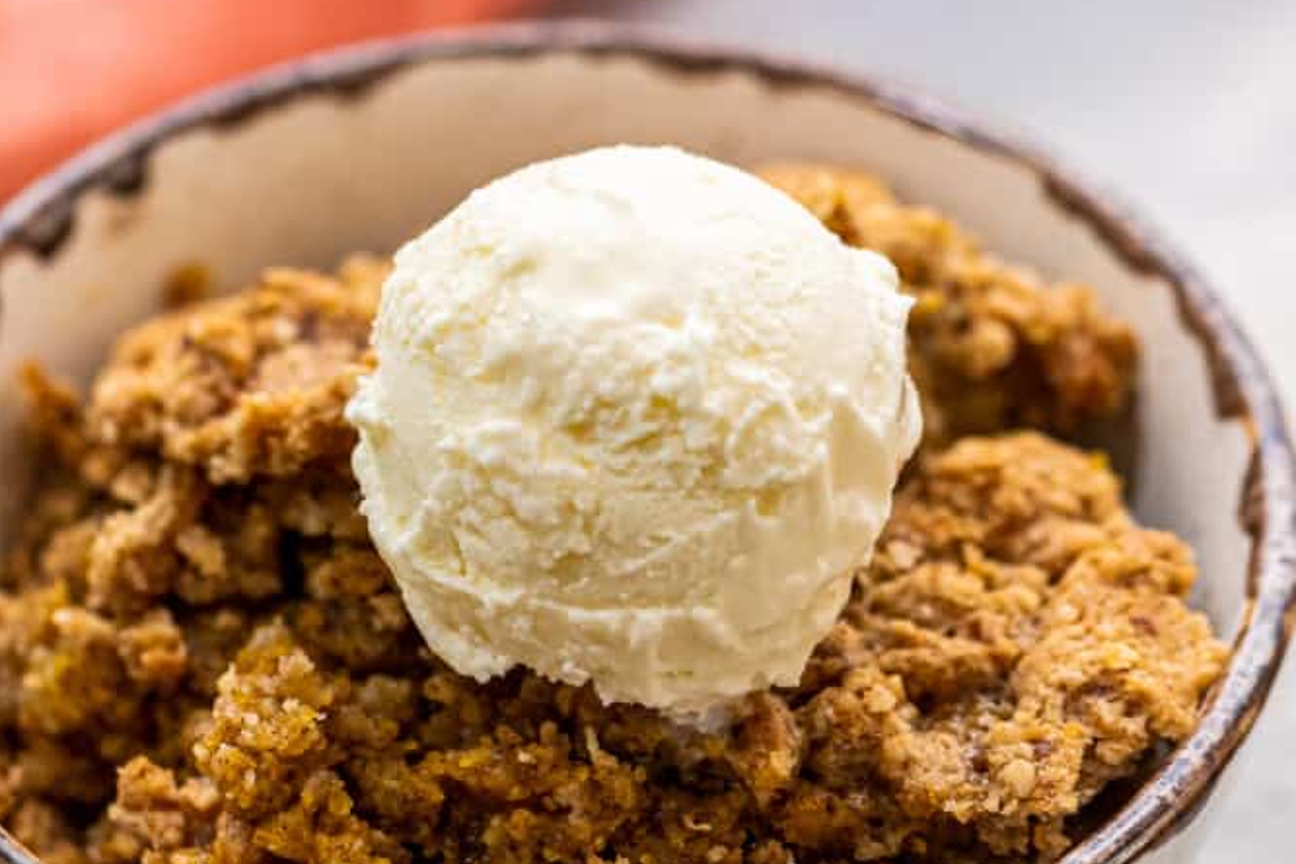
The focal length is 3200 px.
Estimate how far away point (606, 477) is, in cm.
28.6
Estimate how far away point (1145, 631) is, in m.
0.306
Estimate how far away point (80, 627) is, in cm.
31.4
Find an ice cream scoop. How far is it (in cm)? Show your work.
Pixel: (633, 427)
Edge pixels: (469, 676), (789, 197)
Size in the image = √((789 - 469)² + (676 - 197)²) = 576 px
Actual size ≈ 5.2 cm
Depth = focal length · actual size / size in the image = 3200 · 5.2 / 576 = 28.9 cm
